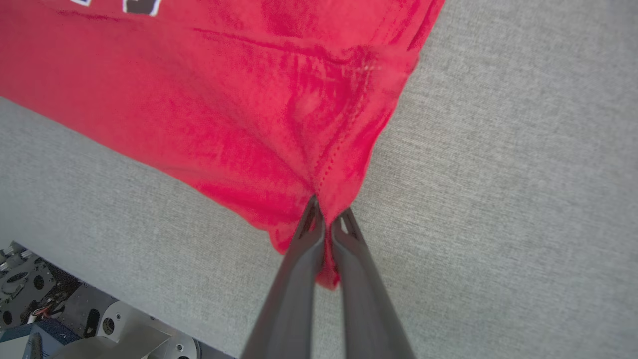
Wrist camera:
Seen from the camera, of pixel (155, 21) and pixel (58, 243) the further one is pixel (58, 243).
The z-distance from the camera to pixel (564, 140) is 115 millimeters.
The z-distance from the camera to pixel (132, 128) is 143 millimeters.
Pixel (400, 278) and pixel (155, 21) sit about 196 millimeters from each other.
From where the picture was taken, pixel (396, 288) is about 128 millimeters away.
